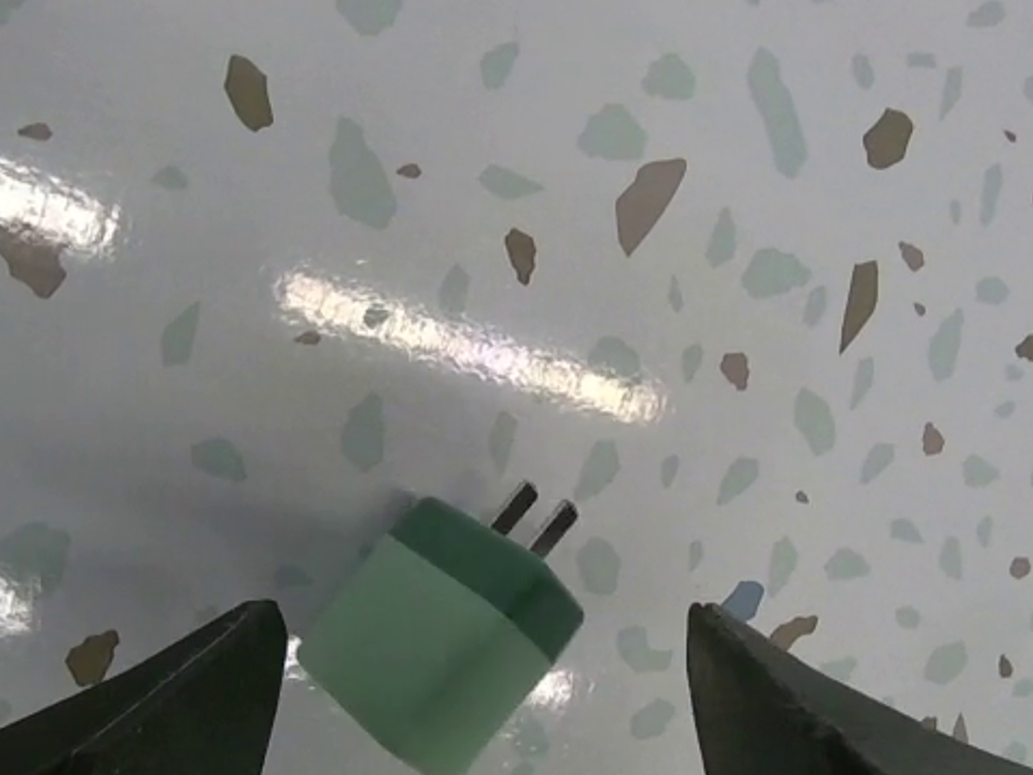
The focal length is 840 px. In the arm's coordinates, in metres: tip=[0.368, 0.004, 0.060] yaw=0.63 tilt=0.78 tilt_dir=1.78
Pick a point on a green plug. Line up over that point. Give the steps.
Green plug: at (455, 614)
Spot straight below the gripper: (442, 585)
Error right in the picture ≈ 0.002 m
Error up in the picture ≈ -0.005 m
Picture right, in the arm's axes = (cos(yaw), sin(yaw)) = (cos(0.63), sin(0.63)) = (0.808, 0.589)
Picture up, in the arm's axes = (-sin(yaw), cos(yaw)) = (-0.589, 0.808)
Move = error right * picture right + error up * picture up = 0.002 * (0.808, 0.589) + (-0.005) * (-0.589, 0.808) = (0.005, -0.003) m
Goal = tip + move = (0.368, 0.004) + (0.005, -0.003) = (0.373, 0.001) m
Distance to move = sqrt(0.005^2 + (-0.003)^2) = 0.006 m
Lined up already (within 0.02 m)? 0.006 < 0.02, so yes
